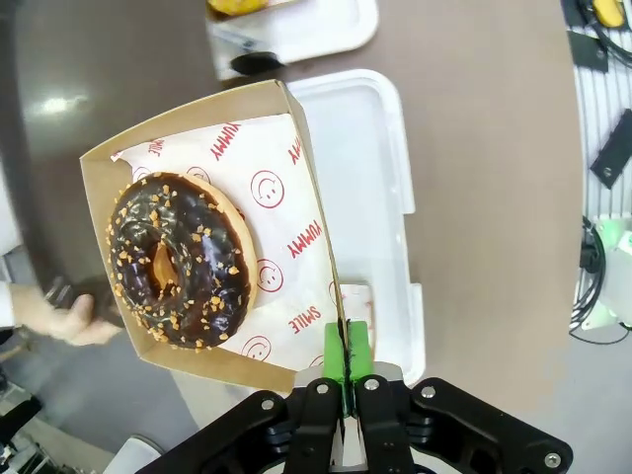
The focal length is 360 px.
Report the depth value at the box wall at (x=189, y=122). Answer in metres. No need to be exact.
Approximately 0.15 metres.
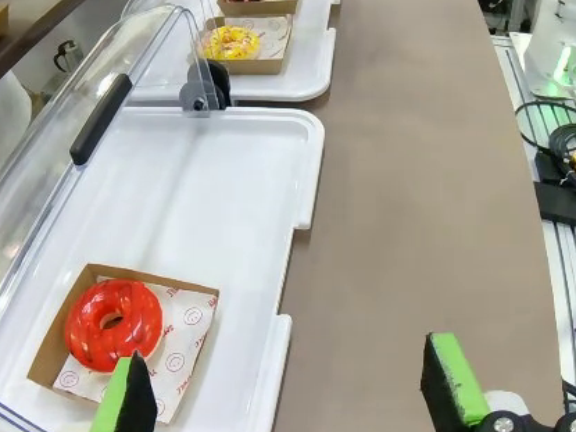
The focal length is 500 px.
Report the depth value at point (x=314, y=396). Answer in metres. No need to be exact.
Approximately 0.40 metres.
